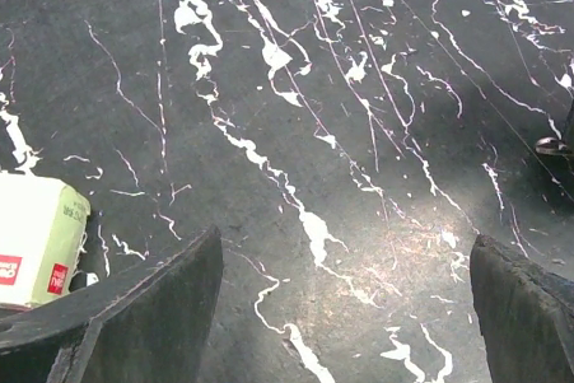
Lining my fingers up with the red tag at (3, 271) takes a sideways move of 141 millimetres left.
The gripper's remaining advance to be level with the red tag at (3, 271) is 20 millimetres.
